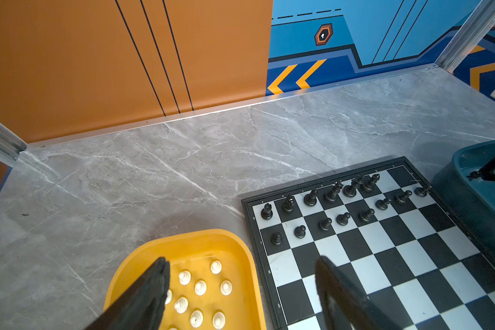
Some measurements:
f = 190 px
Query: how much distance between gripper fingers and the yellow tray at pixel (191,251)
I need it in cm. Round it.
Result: Looks like 19 cm.
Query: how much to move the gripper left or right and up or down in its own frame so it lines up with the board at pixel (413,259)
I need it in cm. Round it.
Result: Move the gripper 23 cm right and 14 cm down.
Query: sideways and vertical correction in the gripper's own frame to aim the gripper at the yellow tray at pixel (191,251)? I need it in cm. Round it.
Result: Go 7 cm left and 13 cm down.
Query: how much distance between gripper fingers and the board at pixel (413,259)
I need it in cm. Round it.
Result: Looks like 29 cm.
